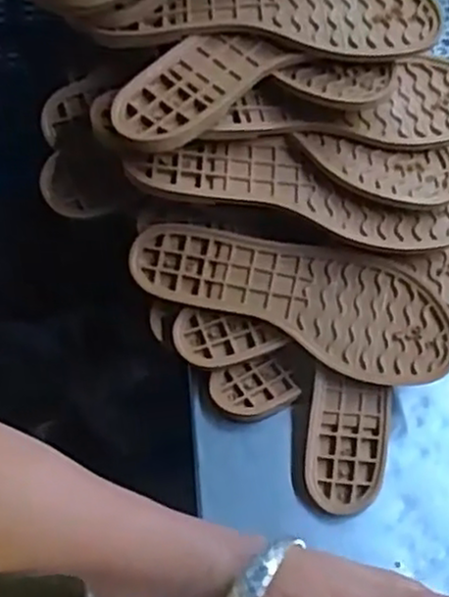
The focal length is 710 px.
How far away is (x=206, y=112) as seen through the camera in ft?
1.64

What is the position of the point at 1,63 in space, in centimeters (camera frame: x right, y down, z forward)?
(-20.6, -21.9, 74.4)

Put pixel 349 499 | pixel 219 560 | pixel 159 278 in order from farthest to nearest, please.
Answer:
pixel 159 278 → pixel 349 499 → pixel 219 560

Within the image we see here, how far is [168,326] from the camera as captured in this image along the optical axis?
1.833 ft

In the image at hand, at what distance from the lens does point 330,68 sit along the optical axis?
1.710 ft

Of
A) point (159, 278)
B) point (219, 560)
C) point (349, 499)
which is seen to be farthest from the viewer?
point (159, 278)

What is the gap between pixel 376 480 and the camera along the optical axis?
49.3 centimetres

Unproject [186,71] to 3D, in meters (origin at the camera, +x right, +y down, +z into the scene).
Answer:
(-0.023, -0.154, 0.521)

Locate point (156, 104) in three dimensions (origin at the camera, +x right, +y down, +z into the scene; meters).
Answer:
(-0.043, -0.129, 0.511)

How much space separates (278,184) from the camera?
1.744ft

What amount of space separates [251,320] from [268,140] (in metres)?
0.13

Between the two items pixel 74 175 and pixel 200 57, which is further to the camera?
pixel 74 175

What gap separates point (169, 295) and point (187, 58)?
0.545 ft

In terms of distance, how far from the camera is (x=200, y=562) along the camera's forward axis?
12.15 inches

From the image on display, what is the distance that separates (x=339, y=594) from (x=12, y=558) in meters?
0.15

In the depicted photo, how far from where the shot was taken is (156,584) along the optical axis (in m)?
0.31

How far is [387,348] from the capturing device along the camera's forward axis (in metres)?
0.52

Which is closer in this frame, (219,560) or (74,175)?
(219,560)

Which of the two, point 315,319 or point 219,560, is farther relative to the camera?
point 315,319

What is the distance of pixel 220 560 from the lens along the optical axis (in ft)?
1.01

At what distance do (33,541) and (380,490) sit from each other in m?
0.28

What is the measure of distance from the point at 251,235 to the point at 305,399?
133 millimetres

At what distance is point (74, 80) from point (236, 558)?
42.3 centimetres
